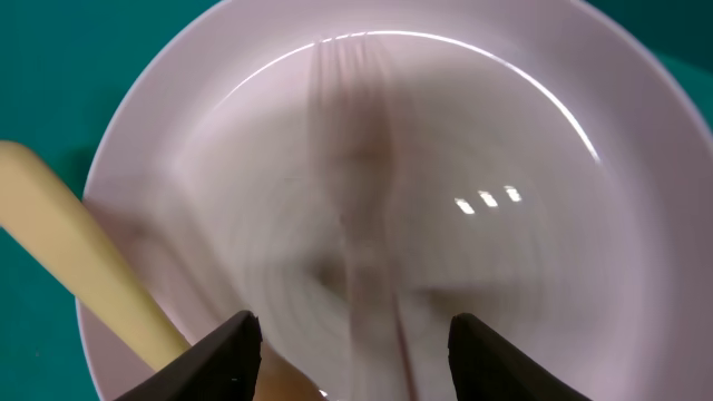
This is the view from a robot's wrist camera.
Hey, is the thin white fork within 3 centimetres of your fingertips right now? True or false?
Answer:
false
